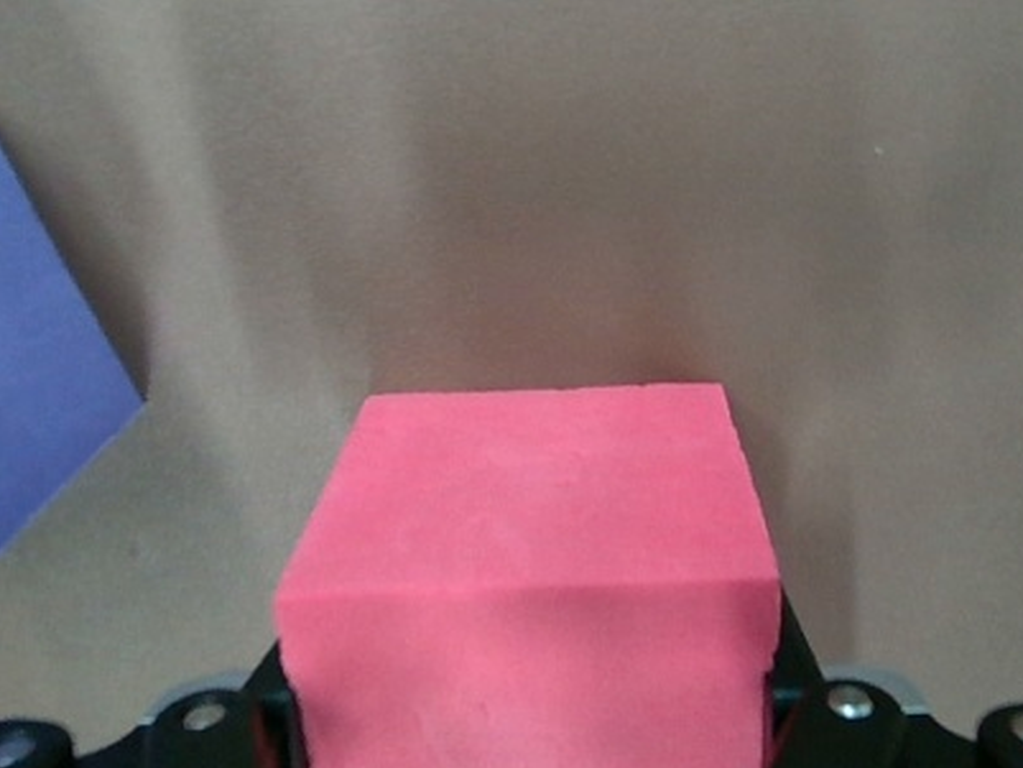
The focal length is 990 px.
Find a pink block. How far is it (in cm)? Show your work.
Location: (526, 600)
Endpoints: (276, 620), (776, 620)
Apparent span = 776 − 276 = 500 px
Actual span ≈ 5.9 cm
Depth = focal length × actual span ÷ apparent span = 990 × 5.9 ÷ 500 = 11.7 cm
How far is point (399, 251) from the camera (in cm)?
16.5
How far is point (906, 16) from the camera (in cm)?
15.8
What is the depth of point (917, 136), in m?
0.163
